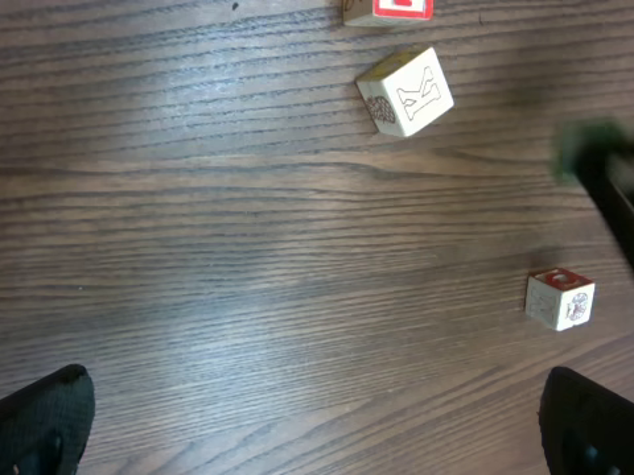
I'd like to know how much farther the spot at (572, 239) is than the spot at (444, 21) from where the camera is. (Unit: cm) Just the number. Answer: 8.8
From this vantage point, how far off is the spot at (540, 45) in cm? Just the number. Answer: 25.2
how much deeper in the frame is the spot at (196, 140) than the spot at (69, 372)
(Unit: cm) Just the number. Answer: 11.1
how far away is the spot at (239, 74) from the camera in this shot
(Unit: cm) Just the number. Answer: 19.6
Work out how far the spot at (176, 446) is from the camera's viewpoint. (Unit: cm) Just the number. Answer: 24.3
